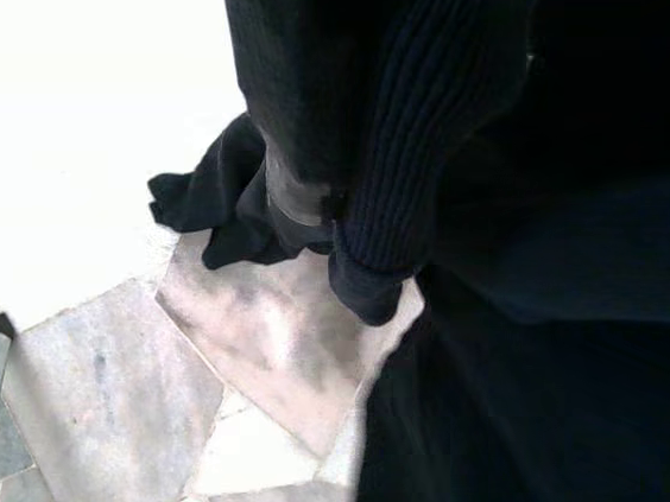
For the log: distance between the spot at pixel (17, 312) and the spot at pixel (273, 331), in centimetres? 32.2 cm
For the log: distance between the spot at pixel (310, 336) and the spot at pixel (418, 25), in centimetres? 58.0 cm
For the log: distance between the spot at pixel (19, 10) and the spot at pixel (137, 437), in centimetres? 55.0 cm
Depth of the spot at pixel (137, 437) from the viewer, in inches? 25.1 in
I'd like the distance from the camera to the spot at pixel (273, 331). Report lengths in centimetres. 62.4 cm
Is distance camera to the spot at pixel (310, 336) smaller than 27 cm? no
